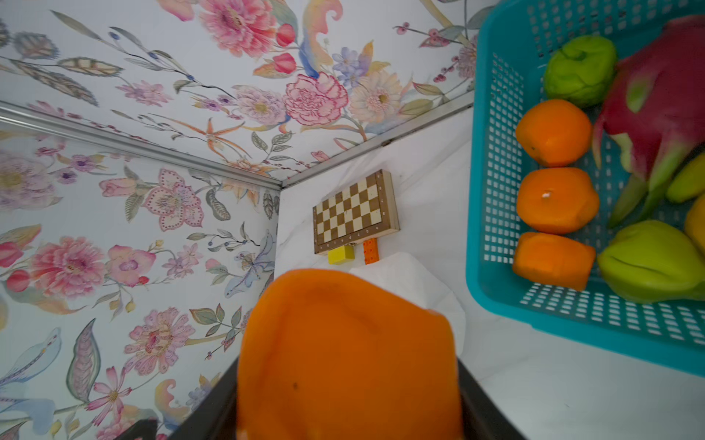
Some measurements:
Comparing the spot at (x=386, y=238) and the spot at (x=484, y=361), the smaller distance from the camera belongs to the spot at (x=484, y=361).
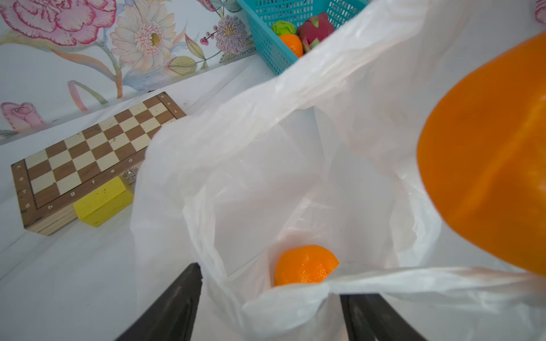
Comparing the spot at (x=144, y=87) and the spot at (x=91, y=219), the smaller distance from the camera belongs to the spot at (x=91, y=219).
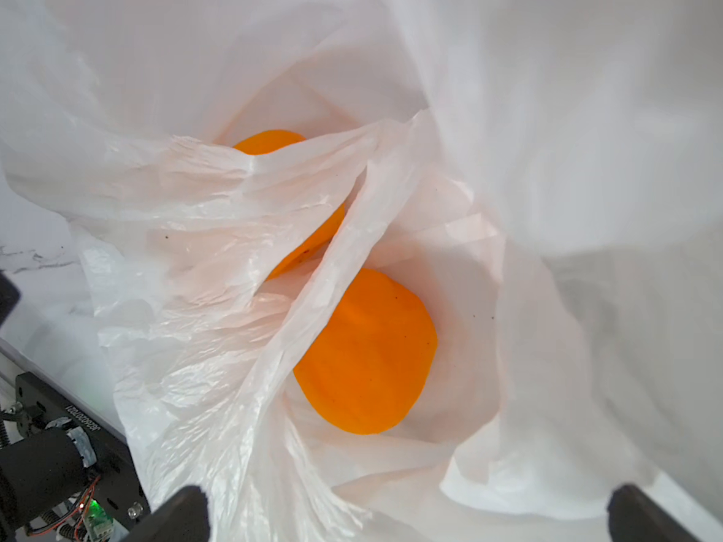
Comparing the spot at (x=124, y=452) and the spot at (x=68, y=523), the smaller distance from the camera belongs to the spot at (x=124, y=452).
